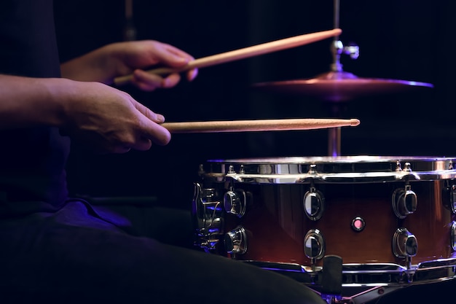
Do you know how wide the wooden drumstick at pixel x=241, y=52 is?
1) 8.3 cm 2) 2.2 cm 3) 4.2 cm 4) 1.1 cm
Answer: 4
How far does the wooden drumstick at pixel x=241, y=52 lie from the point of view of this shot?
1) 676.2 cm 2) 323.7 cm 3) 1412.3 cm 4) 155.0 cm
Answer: 4
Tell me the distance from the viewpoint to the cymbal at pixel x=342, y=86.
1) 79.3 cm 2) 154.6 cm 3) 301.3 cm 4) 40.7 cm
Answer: 2
